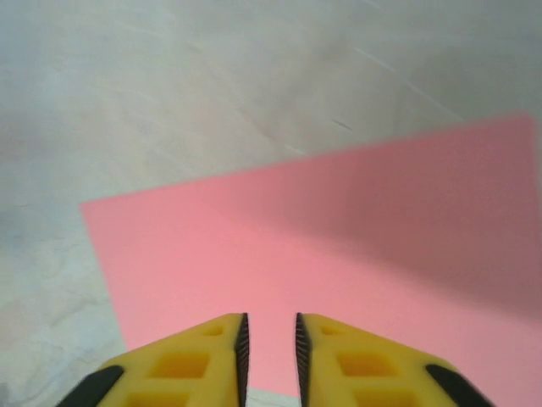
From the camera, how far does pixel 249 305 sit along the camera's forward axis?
0.141 meters

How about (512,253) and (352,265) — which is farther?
(352,265)

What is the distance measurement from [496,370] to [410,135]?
7.6cm

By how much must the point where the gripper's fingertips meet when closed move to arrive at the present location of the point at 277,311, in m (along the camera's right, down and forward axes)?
(0.003, 0.008, 0.042)

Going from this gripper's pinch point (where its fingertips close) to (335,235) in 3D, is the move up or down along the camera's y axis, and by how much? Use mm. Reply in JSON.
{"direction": "up", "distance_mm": 25}

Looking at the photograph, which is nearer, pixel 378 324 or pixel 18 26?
pixel 378 324

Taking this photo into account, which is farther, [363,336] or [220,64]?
[220,64]

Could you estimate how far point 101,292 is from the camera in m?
0.195

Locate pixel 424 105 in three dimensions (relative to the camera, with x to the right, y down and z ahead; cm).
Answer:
(4.3, -2.7, 8.9)

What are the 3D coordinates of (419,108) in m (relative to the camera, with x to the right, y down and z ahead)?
(0.042, -0.026, 0.090)

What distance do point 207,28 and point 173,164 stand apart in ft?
0.178

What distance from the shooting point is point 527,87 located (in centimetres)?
7.8

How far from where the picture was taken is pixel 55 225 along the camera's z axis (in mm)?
200

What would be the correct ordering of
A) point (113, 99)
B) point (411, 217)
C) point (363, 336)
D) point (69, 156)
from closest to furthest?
point (363, 336) < point (411, 217) < point (113, 99) < point (69, 156)

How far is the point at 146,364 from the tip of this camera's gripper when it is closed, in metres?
0.038

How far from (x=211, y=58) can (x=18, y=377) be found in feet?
1.158

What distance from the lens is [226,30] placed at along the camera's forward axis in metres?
0.111

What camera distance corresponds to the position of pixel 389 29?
0.088 metres

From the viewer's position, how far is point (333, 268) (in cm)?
11.7

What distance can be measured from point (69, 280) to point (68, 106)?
0.365 ft

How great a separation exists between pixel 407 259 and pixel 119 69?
0.441 ft

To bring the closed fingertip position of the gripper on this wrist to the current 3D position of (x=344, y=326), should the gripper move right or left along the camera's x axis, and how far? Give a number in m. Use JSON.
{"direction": "right", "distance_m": 0.017}

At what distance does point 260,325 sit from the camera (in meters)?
0.141

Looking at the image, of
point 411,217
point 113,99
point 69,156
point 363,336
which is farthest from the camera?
point 69,156

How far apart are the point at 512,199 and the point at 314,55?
6.7 cm

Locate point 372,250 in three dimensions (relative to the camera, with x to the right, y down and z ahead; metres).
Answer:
(0.034, 0.015, 0.108)

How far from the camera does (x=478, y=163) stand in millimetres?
87
